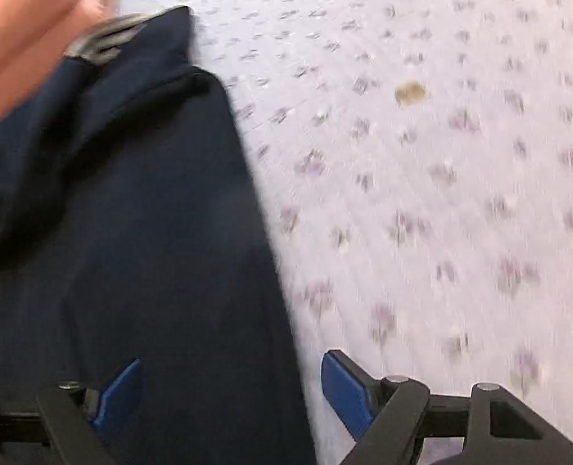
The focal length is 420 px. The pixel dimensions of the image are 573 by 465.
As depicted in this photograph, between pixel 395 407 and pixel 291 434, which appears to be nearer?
pixel 395 407

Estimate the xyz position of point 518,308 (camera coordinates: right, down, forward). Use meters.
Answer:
(0.088, 0.027, 0.137)

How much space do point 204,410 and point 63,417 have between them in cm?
9.3

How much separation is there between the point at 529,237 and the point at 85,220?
10.49 inches

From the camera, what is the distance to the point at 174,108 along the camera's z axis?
307mm

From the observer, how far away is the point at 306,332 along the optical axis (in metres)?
0.166

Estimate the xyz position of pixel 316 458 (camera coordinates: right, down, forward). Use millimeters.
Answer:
(13, 80, 133)

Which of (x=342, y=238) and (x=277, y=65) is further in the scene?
(x=277, y=65)

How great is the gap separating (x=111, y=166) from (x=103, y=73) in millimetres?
159

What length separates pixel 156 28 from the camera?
1.290ft

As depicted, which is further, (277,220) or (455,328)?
(277,220)

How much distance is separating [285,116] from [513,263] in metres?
0.163

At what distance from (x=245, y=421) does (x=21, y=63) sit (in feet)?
2.112

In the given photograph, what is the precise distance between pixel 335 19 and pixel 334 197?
19.5 cm

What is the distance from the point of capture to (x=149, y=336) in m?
0.185

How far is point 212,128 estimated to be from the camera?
0.892 feet

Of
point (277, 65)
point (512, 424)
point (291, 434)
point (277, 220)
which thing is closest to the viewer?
point (512, 424)

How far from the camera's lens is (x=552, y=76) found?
0.192 meters

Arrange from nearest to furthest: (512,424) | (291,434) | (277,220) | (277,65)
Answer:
(512,424), (291,434), (277,220), (277,65)

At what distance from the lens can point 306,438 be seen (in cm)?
13.7

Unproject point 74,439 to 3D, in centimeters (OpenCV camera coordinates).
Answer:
(-3.8, 3.8, 6.2)

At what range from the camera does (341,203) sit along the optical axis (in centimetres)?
19.7

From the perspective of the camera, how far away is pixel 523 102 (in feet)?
0.617
